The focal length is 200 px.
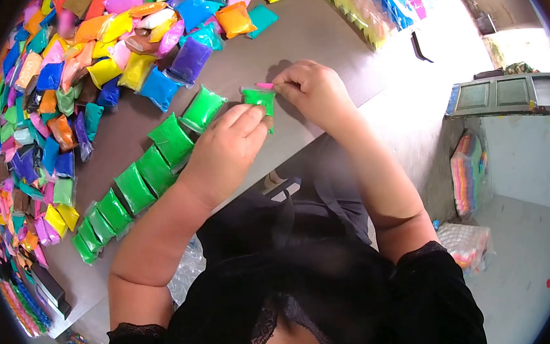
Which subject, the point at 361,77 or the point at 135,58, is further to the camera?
the point at 361,77

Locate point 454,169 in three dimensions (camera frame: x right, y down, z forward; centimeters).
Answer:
(168.5, -2.4, 129.7)

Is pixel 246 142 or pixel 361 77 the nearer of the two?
pixel 246 142

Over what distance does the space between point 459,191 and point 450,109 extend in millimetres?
814

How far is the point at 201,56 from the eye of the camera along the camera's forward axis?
0.778ft

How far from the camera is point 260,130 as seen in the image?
0.784ft

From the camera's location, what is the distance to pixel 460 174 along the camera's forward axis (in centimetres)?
125.3

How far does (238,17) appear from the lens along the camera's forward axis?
0.233 m

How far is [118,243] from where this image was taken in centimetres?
23.0

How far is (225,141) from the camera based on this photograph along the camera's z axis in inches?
8.26

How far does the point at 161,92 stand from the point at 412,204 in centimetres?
40.4

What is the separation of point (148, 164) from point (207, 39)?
0.208m

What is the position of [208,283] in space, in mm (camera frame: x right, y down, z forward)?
(-145, 237, 361)

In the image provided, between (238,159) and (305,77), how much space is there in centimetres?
12.9

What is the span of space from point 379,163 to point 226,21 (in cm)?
30.6

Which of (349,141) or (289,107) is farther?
(289,107)

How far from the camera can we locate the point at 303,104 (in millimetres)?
244

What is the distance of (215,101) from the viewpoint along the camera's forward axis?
260 mm

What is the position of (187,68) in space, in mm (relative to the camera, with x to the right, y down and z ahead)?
(-128, -149, 241)

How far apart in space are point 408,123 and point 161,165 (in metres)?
1.460

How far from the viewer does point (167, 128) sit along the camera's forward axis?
0.818 feet
